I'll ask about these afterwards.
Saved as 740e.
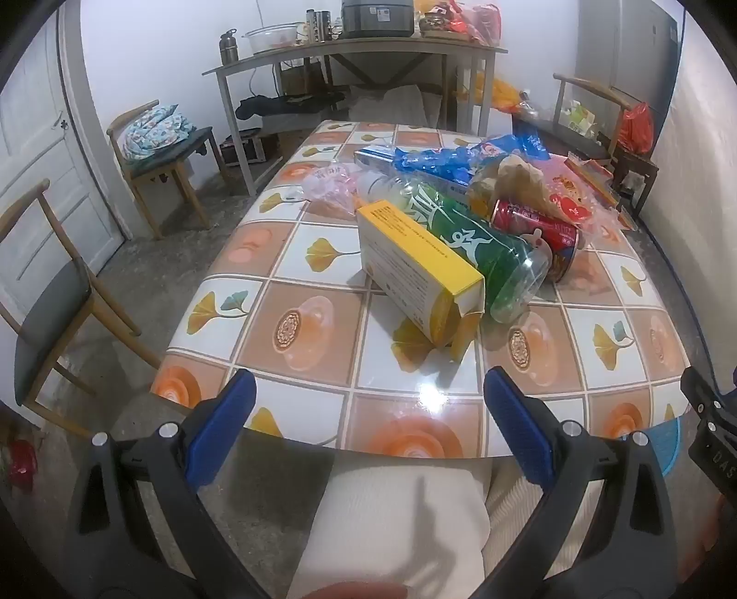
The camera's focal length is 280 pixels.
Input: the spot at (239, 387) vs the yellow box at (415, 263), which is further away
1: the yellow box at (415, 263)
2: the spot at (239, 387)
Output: 1
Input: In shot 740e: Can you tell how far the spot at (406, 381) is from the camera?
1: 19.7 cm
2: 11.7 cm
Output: 1
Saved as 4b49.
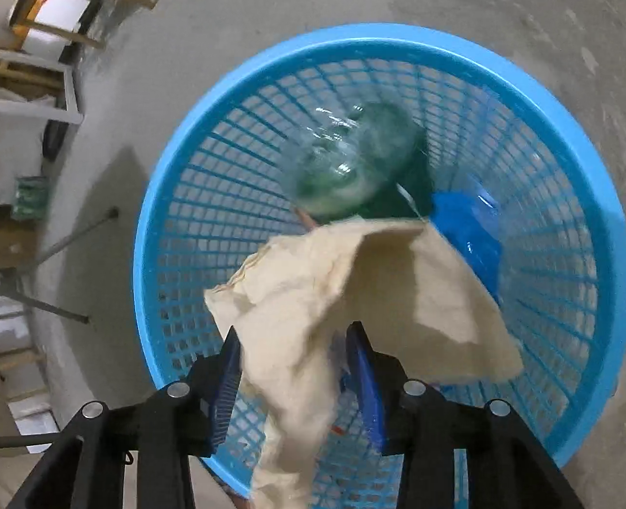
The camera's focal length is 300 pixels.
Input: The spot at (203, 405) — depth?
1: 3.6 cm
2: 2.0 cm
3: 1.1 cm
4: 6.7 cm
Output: 4
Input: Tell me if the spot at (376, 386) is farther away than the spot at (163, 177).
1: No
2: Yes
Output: 1
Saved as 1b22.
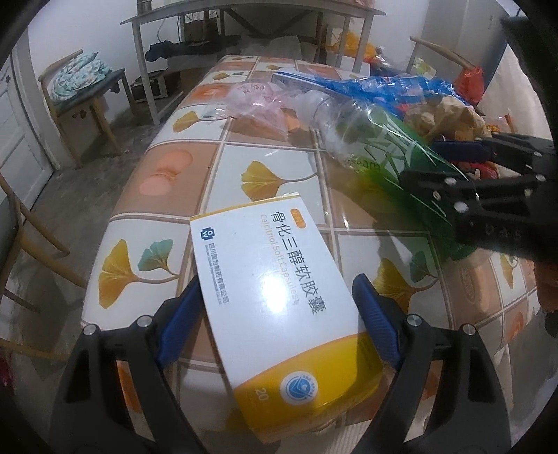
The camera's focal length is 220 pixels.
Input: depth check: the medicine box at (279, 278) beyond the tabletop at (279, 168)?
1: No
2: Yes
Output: 1
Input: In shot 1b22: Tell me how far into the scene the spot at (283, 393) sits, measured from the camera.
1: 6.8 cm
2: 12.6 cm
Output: 1
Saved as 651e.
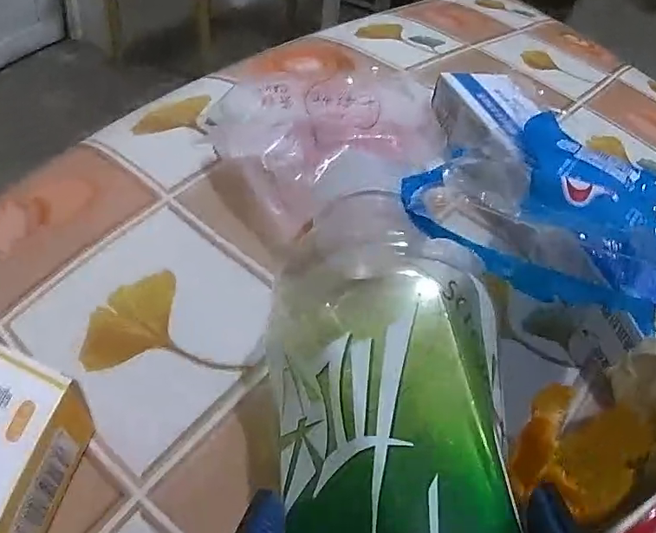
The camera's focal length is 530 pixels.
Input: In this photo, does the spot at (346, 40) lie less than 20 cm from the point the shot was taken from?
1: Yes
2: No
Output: 2
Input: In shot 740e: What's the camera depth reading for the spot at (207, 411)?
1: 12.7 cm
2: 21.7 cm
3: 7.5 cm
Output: 3
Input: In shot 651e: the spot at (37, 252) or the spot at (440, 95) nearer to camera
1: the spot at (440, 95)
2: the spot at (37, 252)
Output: 2
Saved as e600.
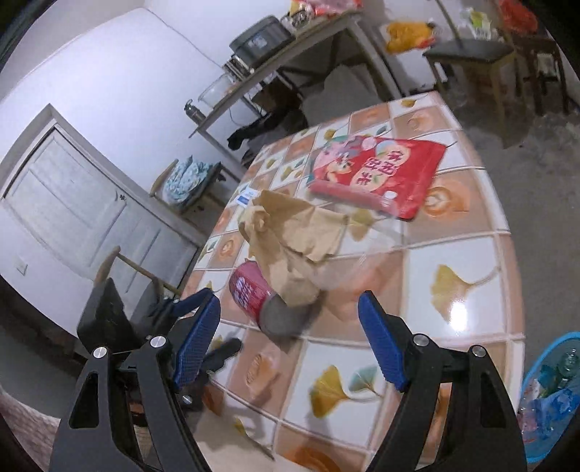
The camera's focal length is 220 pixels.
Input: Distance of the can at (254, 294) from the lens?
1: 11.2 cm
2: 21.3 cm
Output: 2
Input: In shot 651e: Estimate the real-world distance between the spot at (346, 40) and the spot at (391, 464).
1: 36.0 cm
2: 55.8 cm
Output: 1
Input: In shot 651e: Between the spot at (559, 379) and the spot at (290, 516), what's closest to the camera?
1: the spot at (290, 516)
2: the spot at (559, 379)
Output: 1
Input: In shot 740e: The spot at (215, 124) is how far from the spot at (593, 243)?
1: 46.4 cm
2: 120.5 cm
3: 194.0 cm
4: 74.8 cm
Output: 3
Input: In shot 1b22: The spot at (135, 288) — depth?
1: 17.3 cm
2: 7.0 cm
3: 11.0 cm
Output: 3
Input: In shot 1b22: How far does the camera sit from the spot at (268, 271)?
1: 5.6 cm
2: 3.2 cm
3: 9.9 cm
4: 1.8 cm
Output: 3
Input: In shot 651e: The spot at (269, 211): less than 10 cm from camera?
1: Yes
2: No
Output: 2
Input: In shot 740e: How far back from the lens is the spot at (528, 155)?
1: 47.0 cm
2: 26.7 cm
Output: 2
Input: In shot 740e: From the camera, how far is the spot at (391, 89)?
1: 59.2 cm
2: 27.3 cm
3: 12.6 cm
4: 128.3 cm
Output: 4
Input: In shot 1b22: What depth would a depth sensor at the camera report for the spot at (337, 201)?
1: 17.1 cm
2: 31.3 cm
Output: 1
